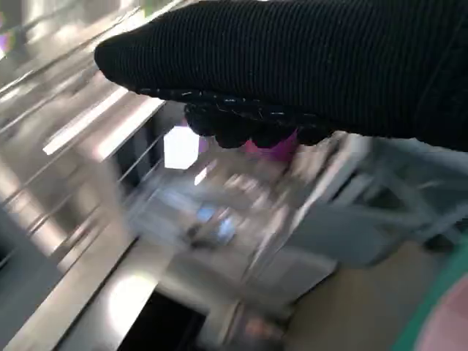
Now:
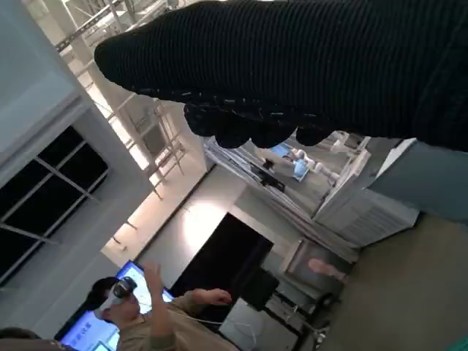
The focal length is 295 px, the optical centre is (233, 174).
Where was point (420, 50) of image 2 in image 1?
on the gripper
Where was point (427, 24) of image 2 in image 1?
on the gripper
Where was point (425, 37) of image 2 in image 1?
on the gripper
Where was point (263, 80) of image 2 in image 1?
on the gripper
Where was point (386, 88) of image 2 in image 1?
on the gripper
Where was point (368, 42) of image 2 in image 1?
on the gripper
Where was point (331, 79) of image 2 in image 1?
on the gripper
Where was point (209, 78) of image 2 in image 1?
on the gripper
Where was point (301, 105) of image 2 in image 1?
on the gripper
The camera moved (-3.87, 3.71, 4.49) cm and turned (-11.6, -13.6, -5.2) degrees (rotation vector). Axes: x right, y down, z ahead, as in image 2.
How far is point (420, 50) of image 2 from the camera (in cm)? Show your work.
Match in image 1: it moves with the camera, so can't triangulate
Depth by eye: about 5.2 cm
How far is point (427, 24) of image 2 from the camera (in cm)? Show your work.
Match in image 1: it moves with the camera, so can't triangulate
Depth by eye: about 5.1 cm
